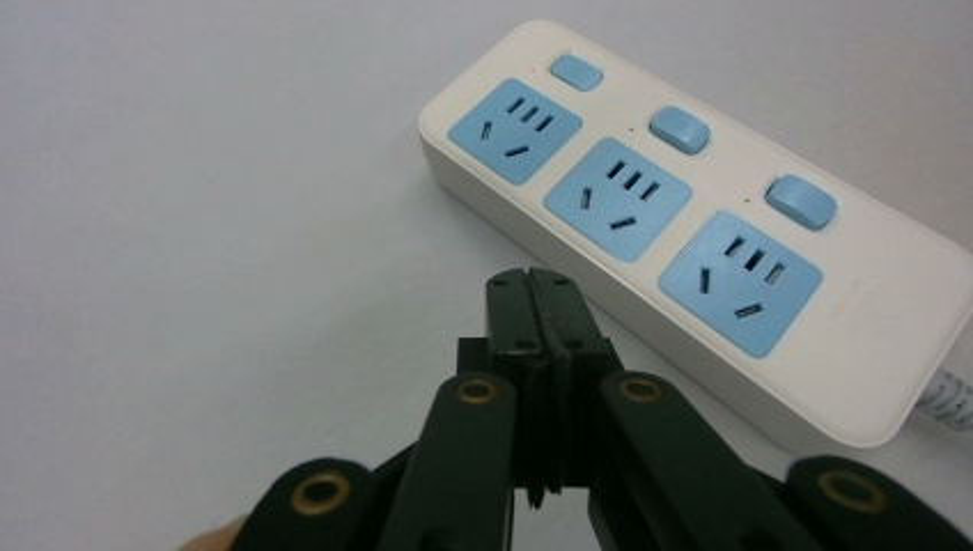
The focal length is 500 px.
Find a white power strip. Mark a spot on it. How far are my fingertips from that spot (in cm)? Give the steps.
Where the fingertips would meet: pixel (529, 308), depth ≈ 11.4 cm
White power strip: pixel (758, 269), depth ≈ 14.1 cm
Ahead = object depth - fingertip depth = 14.1 - 11.4 = 2.7 cm
Right of the fingertips ≈ 6.8 cm
Down from the fingertips ≈ -0.9 cm
Distance = √(ahead² + right² + down²) = √(2.7² + 6.8² + (-0.9)²) = 7.4 cm
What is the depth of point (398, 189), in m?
0.20
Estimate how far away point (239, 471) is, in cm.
16.0
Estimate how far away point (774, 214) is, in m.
0.15
